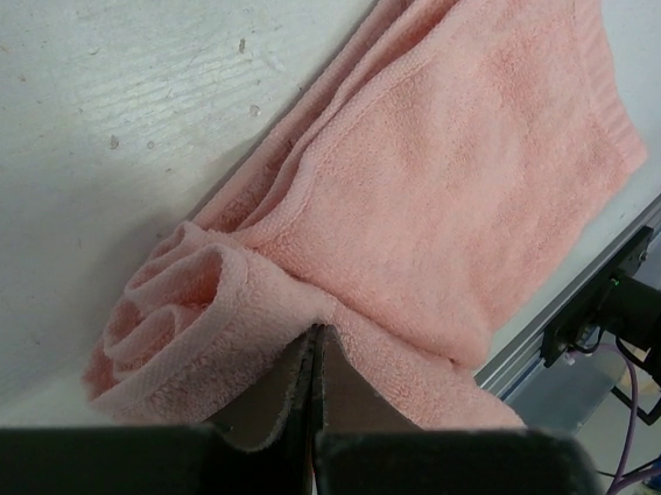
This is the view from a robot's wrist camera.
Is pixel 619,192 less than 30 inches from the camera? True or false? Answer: True.
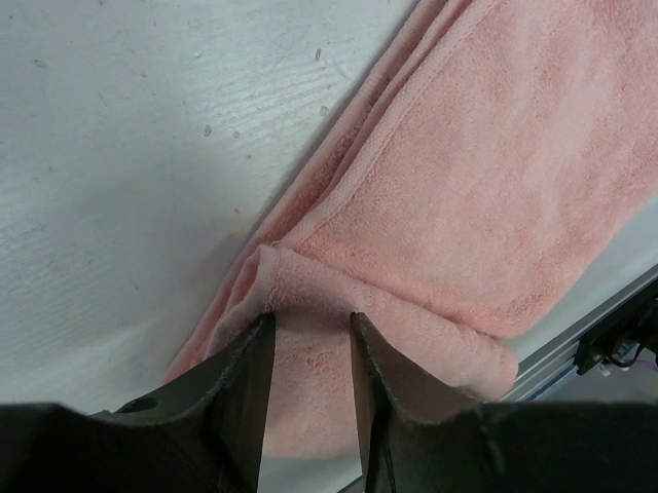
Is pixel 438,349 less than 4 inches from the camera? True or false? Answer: False.
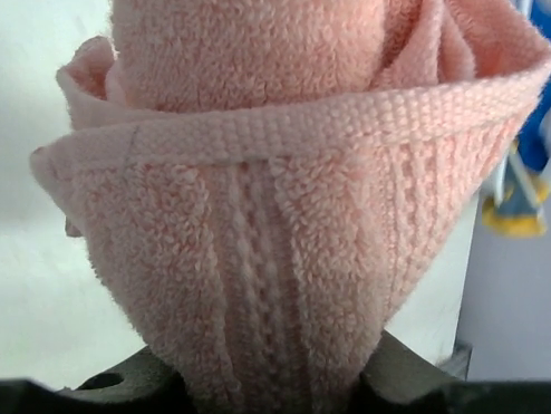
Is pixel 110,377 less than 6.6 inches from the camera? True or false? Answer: True.
